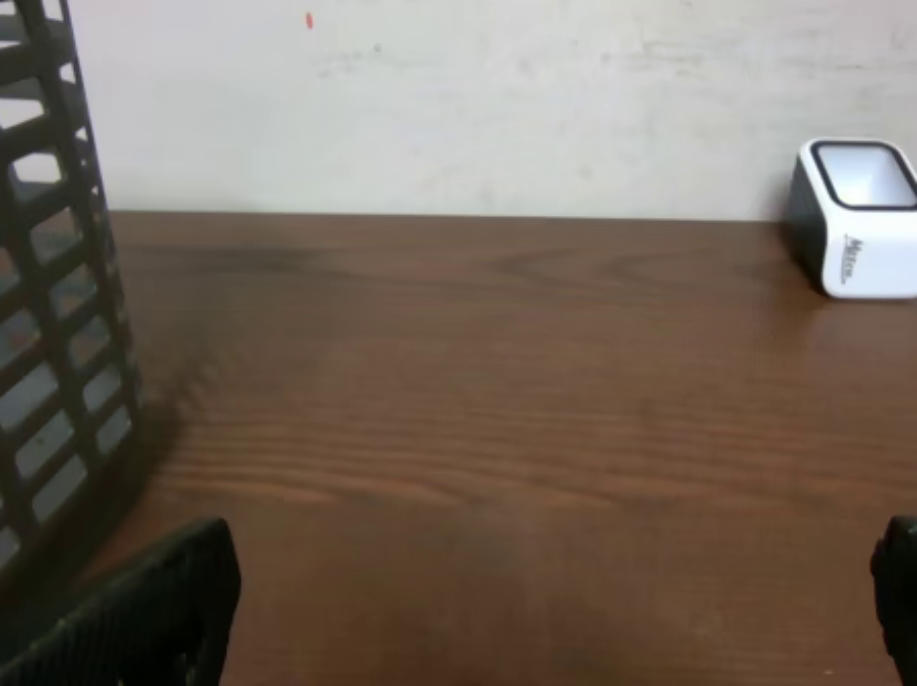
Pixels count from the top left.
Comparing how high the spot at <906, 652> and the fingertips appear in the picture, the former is lower.
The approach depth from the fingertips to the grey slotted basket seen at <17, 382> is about 12.9cm.
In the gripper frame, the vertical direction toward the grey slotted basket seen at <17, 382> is down.
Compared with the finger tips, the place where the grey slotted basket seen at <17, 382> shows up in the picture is higher.
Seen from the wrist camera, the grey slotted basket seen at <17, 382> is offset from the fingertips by 19.0cm left.
